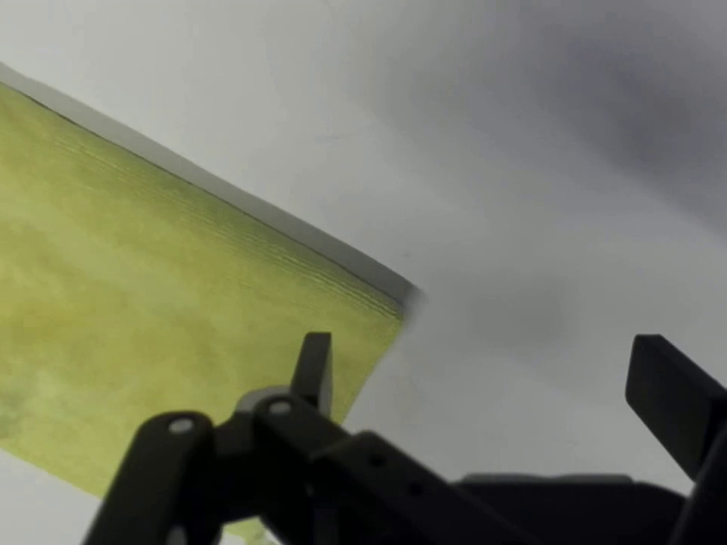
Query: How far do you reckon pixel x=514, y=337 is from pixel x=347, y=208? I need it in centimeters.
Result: 9.9
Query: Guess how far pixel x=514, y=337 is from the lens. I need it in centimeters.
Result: 26.0
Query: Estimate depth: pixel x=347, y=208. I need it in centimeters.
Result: 24.5
